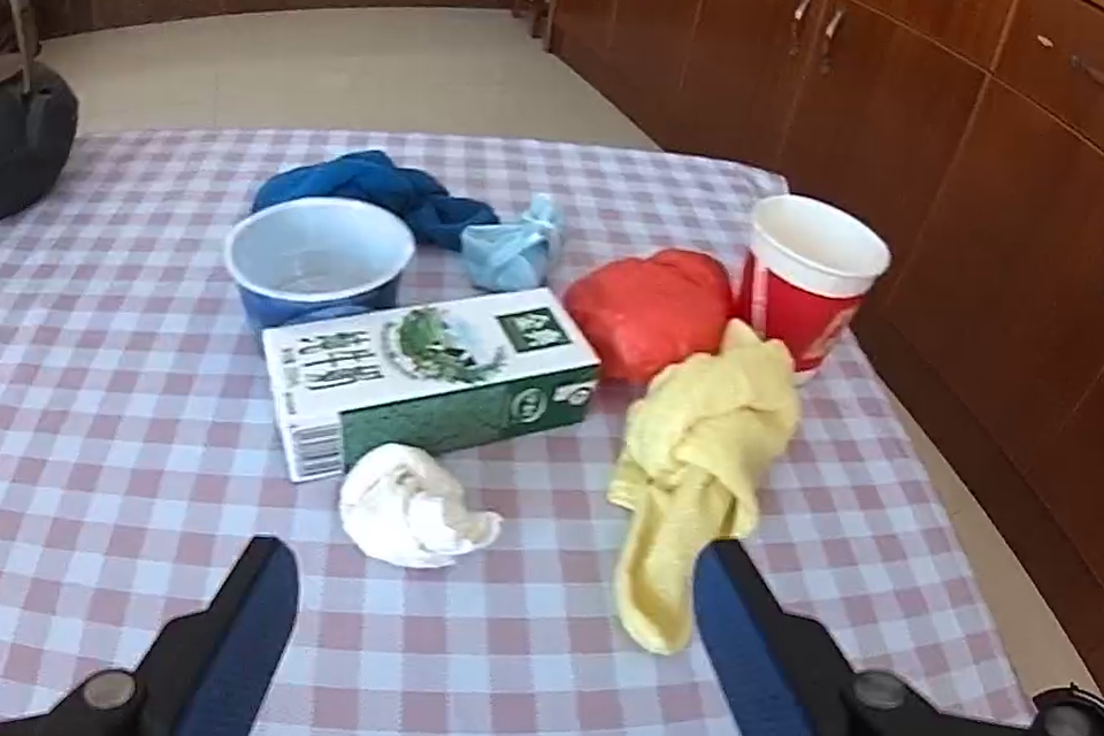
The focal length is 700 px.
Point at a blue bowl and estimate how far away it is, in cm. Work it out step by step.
Position in the image: (313, 255)
Edges: (231, 273), (412, 241)
Span in the image = sqrt((412 - 231)**2 + (273 - 241)**2) = 184 px
Physical span ~ 8.4 cm
Distance = focal length * physical span / span in the image = 700 * 8.4 / 184 = 32.0 cm
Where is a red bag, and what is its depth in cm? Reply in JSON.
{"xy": [645, 317], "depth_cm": 29.6}
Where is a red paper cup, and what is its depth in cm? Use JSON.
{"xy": [811, 266], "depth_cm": 28.5}
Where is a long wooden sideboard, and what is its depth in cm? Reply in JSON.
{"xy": [843, 43], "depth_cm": 101.5}
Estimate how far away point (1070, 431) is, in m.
0.718
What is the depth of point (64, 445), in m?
0.267
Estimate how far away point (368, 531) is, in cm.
24.2
